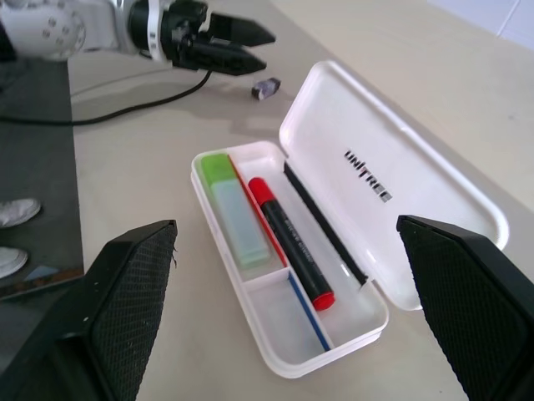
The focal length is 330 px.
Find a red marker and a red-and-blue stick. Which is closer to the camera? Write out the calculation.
Red marker: at (292, 246), depth ≈ 24.4 cm
Red-and-blue stick: at (309, 315), depth ≈ 21.8 cm
Comparison: 21.8 < 24.4
Closer: red-and-blue stick
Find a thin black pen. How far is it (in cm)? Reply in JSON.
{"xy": [322, 225], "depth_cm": 26.9}
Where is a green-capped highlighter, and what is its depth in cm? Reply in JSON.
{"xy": [234, 205], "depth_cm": 26.8}
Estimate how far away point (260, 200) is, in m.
0.272
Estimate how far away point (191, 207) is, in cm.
28.8
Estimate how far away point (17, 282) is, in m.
0.926
